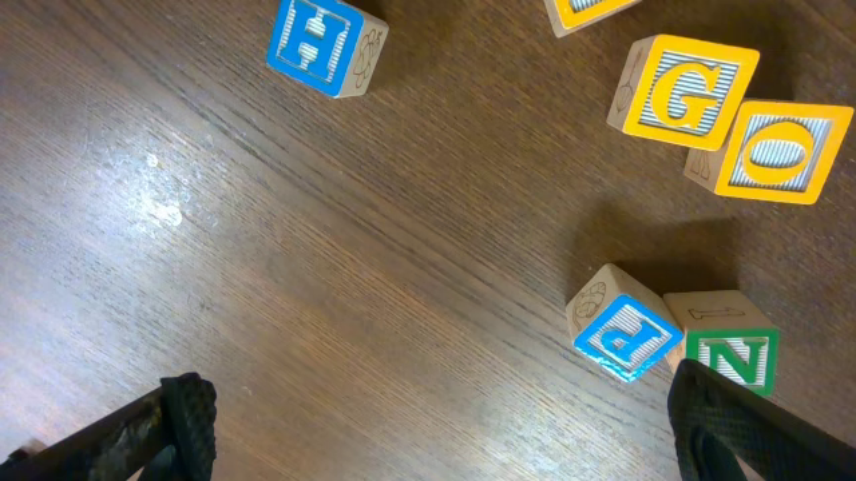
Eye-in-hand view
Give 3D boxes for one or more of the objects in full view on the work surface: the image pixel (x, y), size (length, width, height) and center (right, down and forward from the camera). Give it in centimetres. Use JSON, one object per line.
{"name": "wooden alphabet block", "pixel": [681, 91], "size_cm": [3.3, 3.0, 3.4], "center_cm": [8.3, -5.1, 14.9]}
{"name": "wooden alphabet block", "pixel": [615, 321], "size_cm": [3.4, 3.3, 3.2], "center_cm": [7.9, 3.1, 18.1]}

